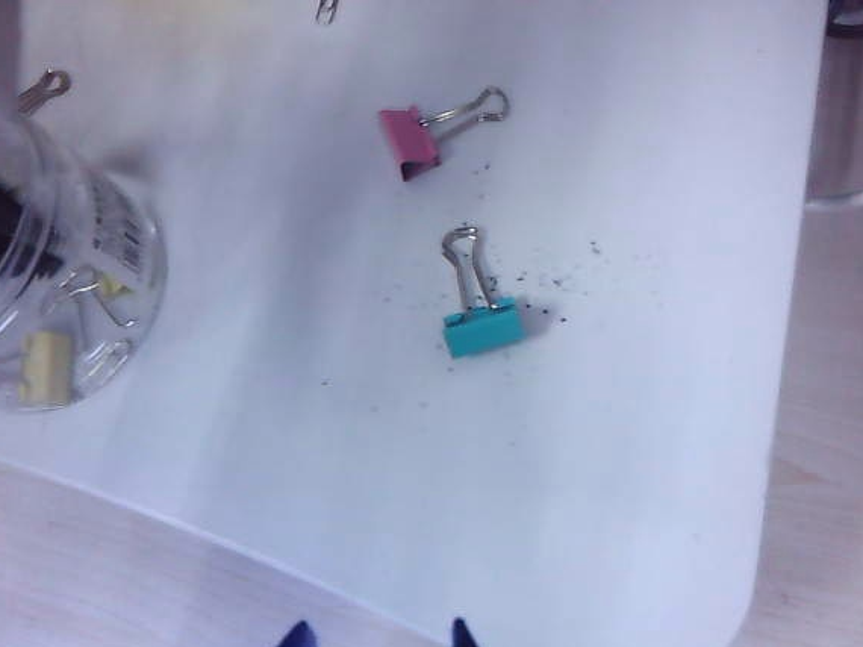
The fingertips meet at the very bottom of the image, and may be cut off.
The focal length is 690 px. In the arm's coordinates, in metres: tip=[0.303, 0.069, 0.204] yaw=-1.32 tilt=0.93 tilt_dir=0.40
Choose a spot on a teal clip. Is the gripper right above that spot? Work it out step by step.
Teal clip: pixel (477, 329)
Where the gripper would land: (504, 628)
Error right in the image ≈ -0.007 m
Error up in the image ≈ 0.091 m
Image right, in the arm's axes = (cos(yaw), sin(yaw)) = (cos(-1.32), sin(-1.32)) = (0.248, -0.969)
Image up, in the arm's axes = (-sin(yaw), cos(yaw)) = (0.969, 0.248)
Move = error right × image right + error up × image up = -0.007 × (0.248, -0.969) + 0.091 × (0.969, 0.248) = (0.086, 0.029) m
Target = tip + move = (0.303, 0.069) + (0.086, 0.029) = (0.389, 0.098) m
Length of the move = √(0.086² + 0.029²) = 0.091 m
Lined up (within 0.02 m)? 0.091 ≥ 0.02, so no
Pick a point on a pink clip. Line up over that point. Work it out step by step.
Pink clip: pixel (406, 128)
Where the gripper would land: (504, 628)
Error right in the image ≈ -0.034 m
Error up in the image ≈ 0.175 m
Image right, in the arm's axes = (cos(yaw), sin(yaw)) = (cos(-1.32), sin(-1.32)) = (0.248, -0.969)
Image up, in the arm's axes = (-sin(yaw), cos(yaw)) = (0.969, 0.248)
Move = error right × image right + error up × image up = -0.034 × (0.248, -0.969) + 0.175 × (0.969, 0.248) = (0.161, 0.076) m
Target = tip + move = (0.303, 0.069) + (0.161, 0.076) = (0.464, 0.145) m
Length of the move = √(0.161² + 0.076²) = 0.178 m
Lined up before moving (within 0.02 m)? 0.178 ≥ 0.02, so no
